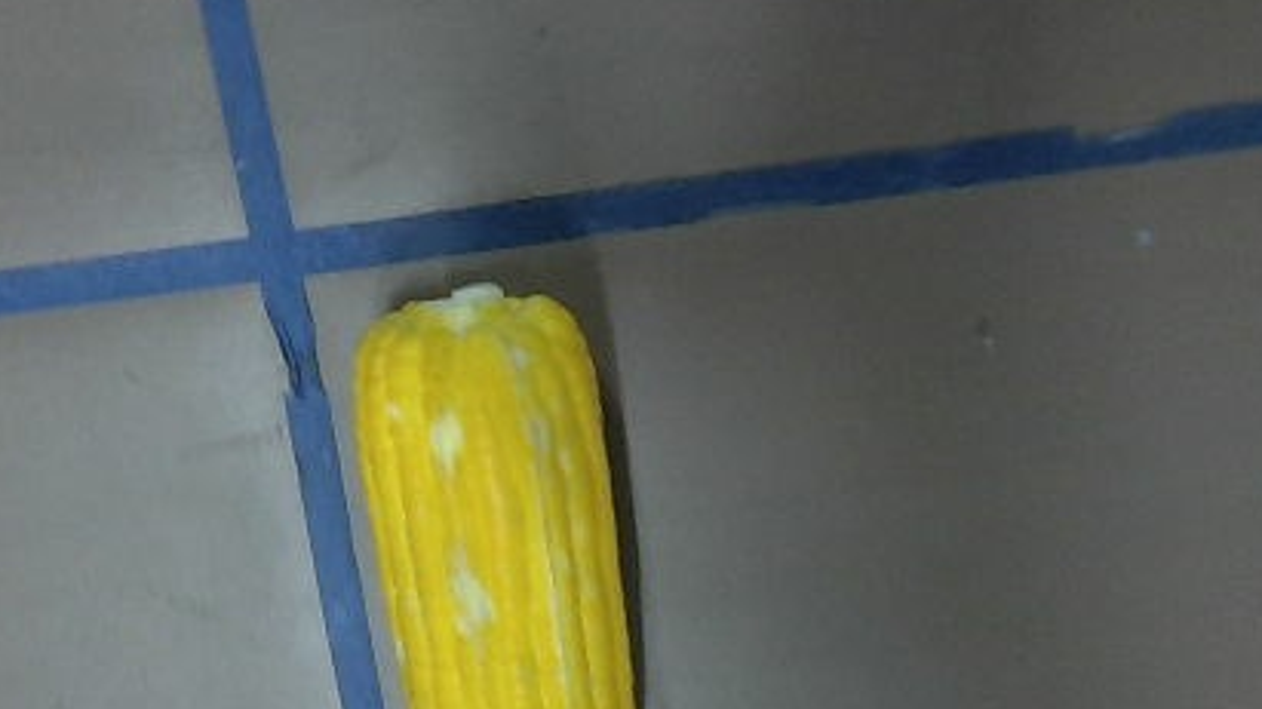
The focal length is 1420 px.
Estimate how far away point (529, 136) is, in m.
0.306
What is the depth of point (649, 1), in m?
0.299
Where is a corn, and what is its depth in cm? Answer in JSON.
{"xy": [486, 477], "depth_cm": 27.8}
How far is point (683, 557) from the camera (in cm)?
33.1
